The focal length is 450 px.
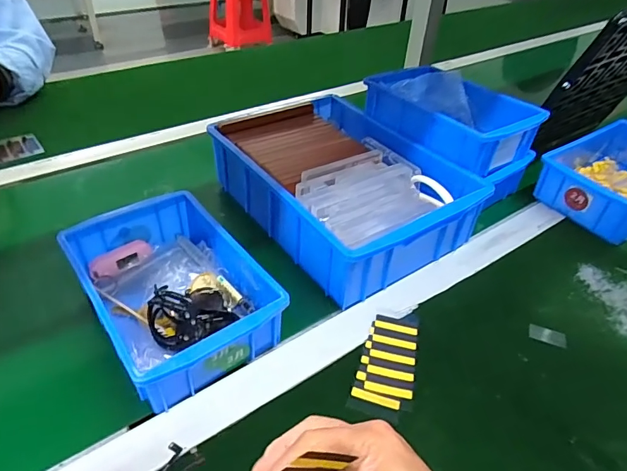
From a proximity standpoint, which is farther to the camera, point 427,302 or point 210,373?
point 427,302

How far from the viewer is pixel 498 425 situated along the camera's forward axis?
1.186ft

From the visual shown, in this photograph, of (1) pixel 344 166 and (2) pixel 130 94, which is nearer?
(1) pixel 344 166

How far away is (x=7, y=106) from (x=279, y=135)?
497mm

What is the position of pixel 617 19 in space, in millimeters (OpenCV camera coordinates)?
(312, -220, 459)

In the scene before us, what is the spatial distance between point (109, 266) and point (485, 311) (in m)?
0.379

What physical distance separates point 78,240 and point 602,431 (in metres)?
0.487

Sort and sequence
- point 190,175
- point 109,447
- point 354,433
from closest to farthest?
point 354,433 < point 109,447 < point 190,175

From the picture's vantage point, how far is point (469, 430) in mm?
359

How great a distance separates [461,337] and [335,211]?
0.166m

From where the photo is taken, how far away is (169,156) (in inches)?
25.61

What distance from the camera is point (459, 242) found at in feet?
1.682

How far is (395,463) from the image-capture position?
238 mm

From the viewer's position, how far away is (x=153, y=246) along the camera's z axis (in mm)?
479

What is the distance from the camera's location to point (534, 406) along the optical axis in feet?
1.218

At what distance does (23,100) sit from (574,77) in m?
0.834

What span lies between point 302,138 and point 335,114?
77 millimetres

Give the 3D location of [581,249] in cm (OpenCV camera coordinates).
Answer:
(31.9, 1.6, 53.2)

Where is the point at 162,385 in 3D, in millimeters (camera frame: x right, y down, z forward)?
(-112, 111, 333)

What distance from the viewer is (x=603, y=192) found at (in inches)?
20.75

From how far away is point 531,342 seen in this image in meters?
0.422

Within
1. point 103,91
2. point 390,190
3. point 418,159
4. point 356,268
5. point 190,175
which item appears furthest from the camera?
point 103,91
